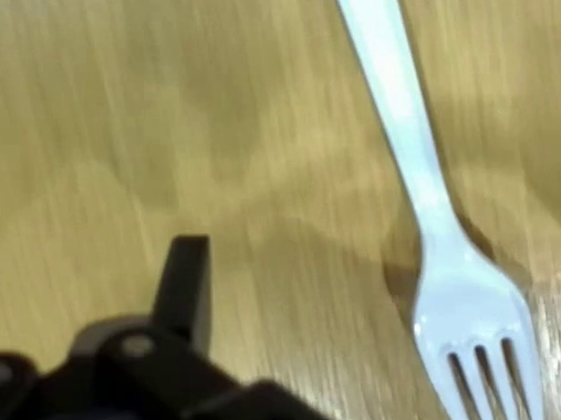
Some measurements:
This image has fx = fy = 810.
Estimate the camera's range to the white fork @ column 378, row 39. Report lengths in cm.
17.1 cm
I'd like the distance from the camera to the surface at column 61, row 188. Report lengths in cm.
18.8 cm
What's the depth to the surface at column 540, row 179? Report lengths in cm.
18.1 cm
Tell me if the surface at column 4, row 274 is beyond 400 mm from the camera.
no
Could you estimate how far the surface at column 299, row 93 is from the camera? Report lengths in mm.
178 mm
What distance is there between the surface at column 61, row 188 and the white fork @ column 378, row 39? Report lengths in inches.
3.2 in
